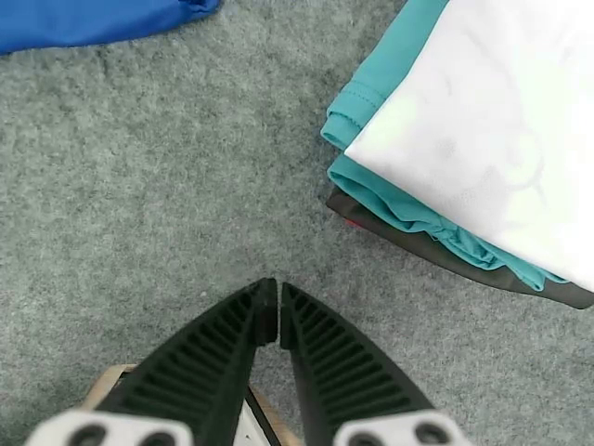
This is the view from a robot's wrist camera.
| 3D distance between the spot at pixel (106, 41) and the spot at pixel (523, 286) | 0.26 meters. |
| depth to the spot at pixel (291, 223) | 0.24 meters. |
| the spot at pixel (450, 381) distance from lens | 0.27 meters. |
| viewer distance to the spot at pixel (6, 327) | 0.23 meters. |
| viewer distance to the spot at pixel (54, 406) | 0.24 meters. |
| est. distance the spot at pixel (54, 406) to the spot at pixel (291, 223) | 0.17 meters. |
